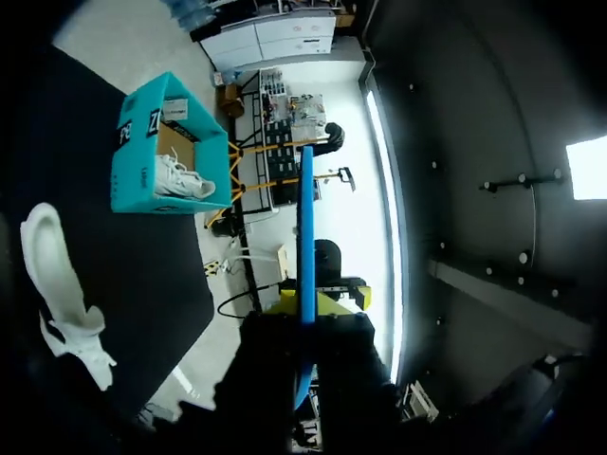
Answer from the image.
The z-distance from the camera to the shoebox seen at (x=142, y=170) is 0.26m.
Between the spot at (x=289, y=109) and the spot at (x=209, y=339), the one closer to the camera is the spot at (x=209, y=339).
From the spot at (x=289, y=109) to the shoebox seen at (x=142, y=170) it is 3.33m.
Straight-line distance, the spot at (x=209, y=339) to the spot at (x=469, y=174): 3.65m.
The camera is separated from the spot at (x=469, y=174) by 1.99m.
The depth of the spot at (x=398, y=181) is 2.80m.
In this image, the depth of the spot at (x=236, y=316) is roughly 2.35m.
